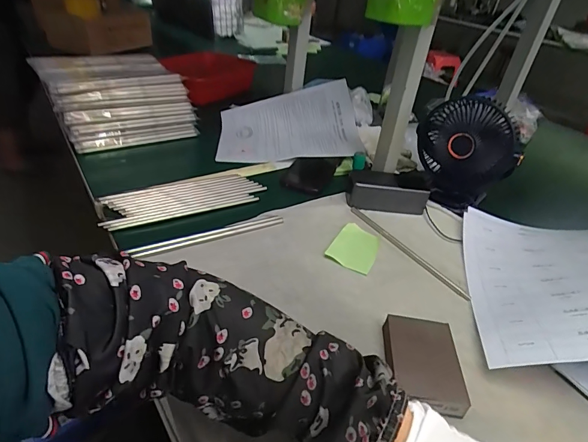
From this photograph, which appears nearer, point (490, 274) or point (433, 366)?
point (433, 366)

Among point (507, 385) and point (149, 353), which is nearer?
point (149, 353)

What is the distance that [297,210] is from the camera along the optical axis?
0.626 metres

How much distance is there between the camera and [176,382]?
0.831 feet

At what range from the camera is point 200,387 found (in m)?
0.247

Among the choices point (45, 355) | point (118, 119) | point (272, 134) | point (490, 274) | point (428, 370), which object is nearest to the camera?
point (45, 355)

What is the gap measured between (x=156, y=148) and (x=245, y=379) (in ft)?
2.176

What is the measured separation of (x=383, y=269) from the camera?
0.527 meters

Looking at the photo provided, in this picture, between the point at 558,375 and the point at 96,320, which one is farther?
the point at 558,375

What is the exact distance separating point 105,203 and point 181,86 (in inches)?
13.15

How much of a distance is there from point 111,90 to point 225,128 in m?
0.241

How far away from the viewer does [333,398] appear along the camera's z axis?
0.232 meters

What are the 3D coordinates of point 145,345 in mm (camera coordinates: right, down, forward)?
(-89, 75, 231)

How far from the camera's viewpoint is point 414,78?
1.965ft

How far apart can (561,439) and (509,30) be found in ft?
2.694

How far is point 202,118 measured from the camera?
849mm

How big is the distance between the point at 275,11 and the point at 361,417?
734 millimetres

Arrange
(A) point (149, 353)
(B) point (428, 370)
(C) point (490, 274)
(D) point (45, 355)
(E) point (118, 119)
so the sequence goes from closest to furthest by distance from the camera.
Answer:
(D) point (45, 355) → (A) point (149, 353) → (B) point (428, 370) → (C) point (490, 274) → (E) point (118, 119)

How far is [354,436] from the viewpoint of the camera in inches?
8.68

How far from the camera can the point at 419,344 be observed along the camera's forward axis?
15.94 inches

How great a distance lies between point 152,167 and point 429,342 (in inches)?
25.51

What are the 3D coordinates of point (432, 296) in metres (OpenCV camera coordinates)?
(0.177, 0.096, 0.488)

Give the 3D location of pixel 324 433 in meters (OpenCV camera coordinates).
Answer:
(0.018, 0.126, 0.227)
